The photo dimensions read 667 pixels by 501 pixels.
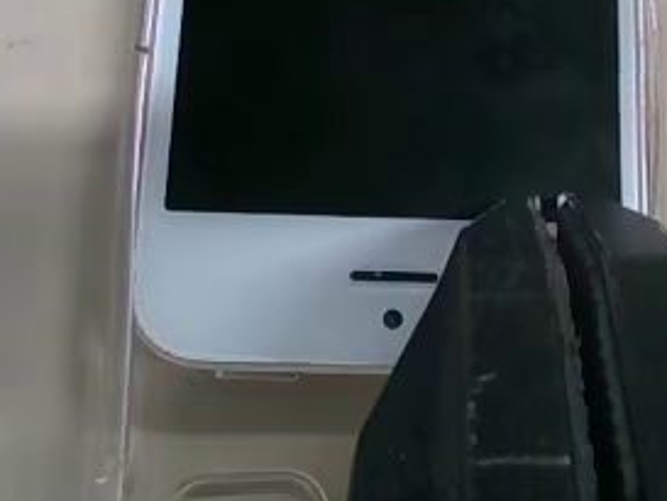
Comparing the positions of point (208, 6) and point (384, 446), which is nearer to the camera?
point (384, 446)

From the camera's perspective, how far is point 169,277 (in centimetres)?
11.3

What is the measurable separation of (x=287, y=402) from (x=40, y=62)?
2.02 inches

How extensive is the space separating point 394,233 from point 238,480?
32 mm

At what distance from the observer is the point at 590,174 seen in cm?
10.8

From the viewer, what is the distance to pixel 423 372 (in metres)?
0.069

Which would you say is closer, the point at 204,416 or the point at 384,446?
the point at 384,446

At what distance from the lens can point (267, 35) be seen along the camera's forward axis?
0.107m

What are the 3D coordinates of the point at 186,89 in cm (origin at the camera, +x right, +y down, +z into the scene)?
(-1.6, -1.8, 11.1)

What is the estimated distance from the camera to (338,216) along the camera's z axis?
10.5cm

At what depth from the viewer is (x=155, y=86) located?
11.8 cm

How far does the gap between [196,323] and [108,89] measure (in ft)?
0.100

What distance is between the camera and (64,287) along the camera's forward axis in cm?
11.5

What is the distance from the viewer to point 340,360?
0.107m

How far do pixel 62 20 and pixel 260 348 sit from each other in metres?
0.048

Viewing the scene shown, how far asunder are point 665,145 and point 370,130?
0.120ft

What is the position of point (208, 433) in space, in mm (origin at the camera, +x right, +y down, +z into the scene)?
(-13, 20, 110)

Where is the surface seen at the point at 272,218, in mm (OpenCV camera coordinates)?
(-6, -4, 106)

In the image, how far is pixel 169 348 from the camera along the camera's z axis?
10.9 cm
